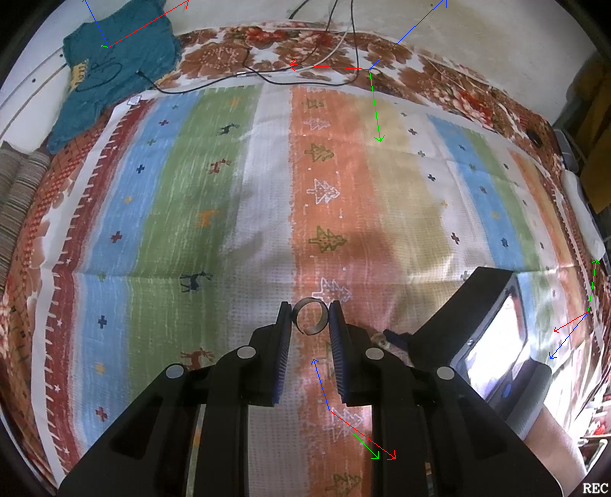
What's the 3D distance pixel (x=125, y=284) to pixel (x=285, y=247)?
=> 0.195 m or so.
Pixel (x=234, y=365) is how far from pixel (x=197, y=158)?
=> About 0.309 m apart.
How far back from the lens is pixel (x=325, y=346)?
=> 0.219 m or so.
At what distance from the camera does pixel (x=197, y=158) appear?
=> Around 0.288 m.
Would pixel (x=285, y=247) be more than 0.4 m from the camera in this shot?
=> no
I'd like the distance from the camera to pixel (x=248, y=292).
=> The depth is 0.225 m.
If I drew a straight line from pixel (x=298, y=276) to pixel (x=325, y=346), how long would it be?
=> Best guess: 0.077 m.
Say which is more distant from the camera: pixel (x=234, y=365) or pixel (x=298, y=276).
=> It would be pixel (x=298, y=276).
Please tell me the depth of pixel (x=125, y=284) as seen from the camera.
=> Looks like 0.206 m.
